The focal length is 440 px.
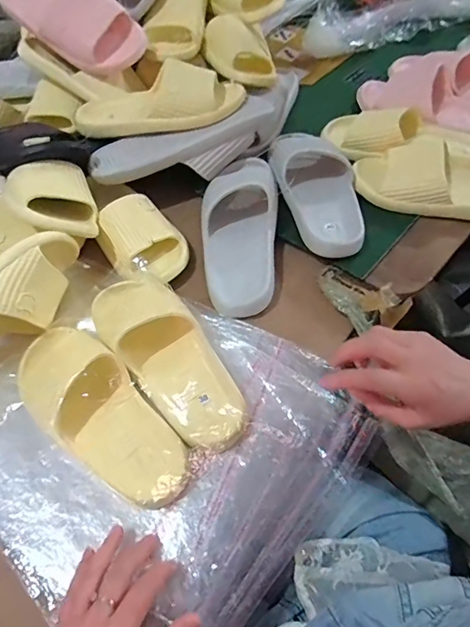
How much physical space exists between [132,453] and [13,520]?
0.125m

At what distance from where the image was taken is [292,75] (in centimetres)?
84.3

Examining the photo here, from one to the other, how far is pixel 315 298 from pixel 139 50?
0.482m

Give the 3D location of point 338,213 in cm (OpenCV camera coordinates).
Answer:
(14.1, -13.6, 61.4)

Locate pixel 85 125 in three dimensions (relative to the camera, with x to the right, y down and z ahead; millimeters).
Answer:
(-219, -274, 656)

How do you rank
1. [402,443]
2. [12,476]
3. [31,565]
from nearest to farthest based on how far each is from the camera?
[31,565], [12,476], [402,443]

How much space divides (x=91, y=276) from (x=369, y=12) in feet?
2.778

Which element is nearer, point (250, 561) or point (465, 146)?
point (250, 561)

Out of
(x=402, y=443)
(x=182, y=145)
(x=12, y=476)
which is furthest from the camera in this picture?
(x=182, y=145)

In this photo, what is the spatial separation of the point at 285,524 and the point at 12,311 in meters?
0.361

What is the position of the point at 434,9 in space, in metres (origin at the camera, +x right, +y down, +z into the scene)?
(0.411, -0.624, 0.948)

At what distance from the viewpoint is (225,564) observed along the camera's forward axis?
0.398 metres

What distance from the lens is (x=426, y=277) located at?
1.891 feet

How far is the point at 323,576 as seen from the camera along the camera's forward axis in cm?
43.2

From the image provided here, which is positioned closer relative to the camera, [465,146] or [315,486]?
[315,486]

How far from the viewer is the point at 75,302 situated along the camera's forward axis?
0.565 m

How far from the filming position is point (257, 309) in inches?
22.07

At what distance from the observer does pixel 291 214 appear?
2.077 feet

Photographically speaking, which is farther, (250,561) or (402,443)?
(402,443)

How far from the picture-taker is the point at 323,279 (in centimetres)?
57.5

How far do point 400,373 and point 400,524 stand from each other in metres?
0.244

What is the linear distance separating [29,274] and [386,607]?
46.9 centimetres

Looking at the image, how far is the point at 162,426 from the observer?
451mm
